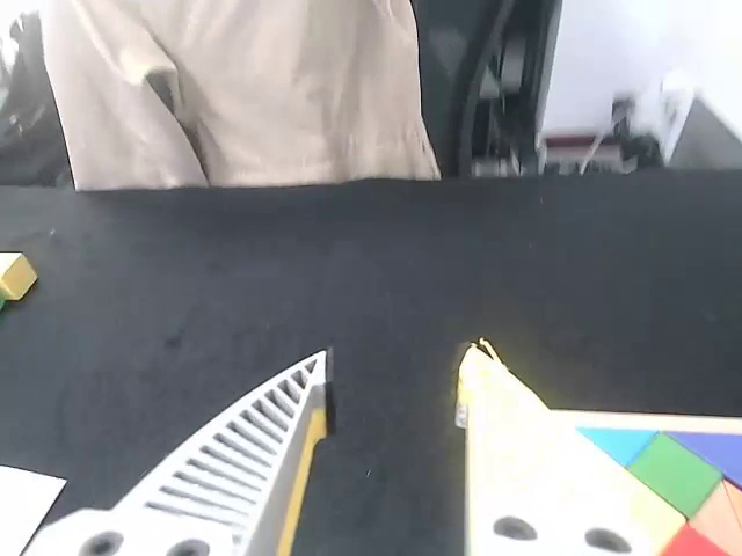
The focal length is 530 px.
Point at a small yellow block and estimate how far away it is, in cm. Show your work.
Location: (17, 277)
Edge pixels: (18, 253), (18, 299)
Size in pixels = 299 - 253 = 46 px
True size ≈ 4.0 cm
Depth = focal length × true size / size in pixels = 530 × 4.0 / 46 = 46.1 cm
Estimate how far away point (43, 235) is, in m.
0.52
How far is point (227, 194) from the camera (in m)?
0.55
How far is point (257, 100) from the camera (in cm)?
56.2
